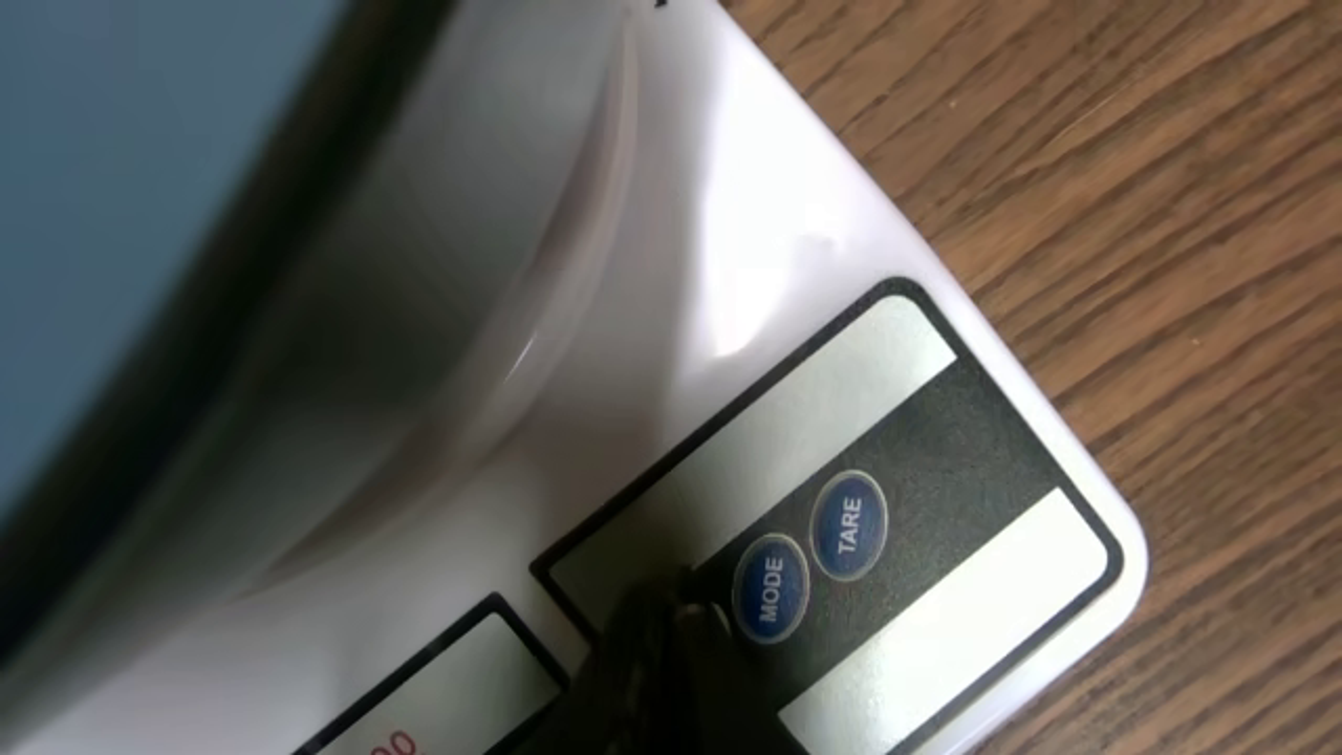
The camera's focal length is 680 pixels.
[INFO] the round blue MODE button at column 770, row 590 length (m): 0.015
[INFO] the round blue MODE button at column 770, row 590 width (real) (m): 0.010
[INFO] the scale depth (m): 0.096
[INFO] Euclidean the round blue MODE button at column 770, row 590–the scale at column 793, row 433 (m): 0.023
